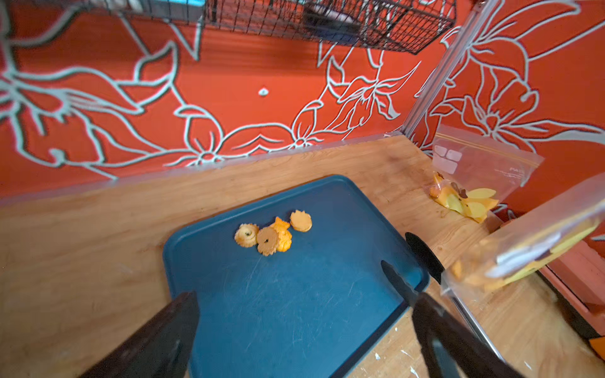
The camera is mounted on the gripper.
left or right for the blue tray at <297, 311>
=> Left.
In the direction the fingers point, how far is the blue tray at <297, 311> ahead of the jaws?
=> 125 mm.
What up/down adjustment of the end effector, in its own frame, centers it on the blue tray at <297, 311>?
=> Down 195 mm.
